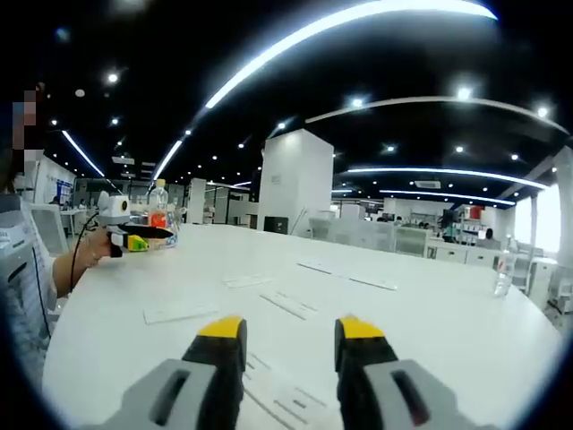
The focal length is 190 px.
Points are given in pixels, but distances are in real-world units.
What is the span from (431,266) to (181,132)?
4.500m

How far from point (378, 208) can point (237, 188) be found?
4135 mm

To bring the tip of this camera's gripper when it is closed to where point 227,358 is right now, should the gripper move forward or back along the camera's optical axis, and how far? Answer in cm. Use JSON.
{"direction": "back", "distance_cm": 6.3}

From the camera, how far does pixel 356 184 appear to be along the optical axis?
5177mm

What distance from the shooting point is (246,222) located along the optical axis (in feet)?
15.824

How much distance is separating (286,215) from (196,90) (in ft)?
8.530

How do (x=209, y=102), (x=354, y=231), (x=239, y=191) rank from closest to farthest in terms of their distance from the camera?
1. (x=354, y=231)
2. (x=209, y=102)
3. (x=239, y=191)

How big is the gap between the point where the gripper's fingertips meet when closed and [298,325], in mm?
120

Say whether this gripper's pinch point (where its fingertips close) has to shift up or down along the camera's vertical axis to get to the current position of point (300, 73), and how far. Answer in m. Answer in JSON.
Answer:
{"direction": "up", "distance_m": 2.119}

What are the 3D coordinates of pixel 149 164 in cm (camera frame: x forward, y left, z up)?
(449.9, 441.7, 207.0)

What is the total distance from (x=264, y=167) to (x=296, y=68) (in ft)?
6.575

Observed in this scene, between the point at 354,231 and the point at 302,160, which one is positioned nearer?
the point at 354,231

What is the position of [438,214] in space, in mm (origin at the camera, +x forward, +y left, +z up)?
(4633, -4775, 487)

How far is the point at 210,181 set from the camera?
5.299 meters

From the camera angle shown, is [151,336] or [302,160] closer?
[151,336]

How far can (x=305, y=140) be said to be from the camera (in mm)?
2973

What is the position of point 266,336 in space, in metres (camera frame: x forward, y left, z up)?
(0.194, 0.026, -0.124)

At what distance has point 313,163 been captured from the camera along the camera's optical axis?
3179 millimetres

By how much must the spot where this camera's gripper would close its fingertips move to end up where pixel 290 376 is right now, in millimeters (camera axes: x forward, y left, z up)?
(4, 10, -76)

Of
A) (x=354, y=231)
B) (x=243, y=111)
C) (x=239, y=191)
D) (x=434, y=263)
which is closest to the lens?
(x=434, y=263)

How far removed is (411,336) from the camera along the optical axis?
0.181 metres

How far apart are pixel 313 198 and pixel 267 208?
0.858m

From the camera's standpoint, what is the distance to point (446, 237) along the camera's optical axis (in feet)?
11.842

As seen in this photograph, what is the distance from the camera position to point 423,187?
4.686m

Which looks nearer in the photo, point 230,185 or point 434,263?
point 434,263

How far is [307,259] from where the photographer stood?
0.641 metres

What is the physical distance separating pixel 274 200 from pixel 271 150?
976 millimetres
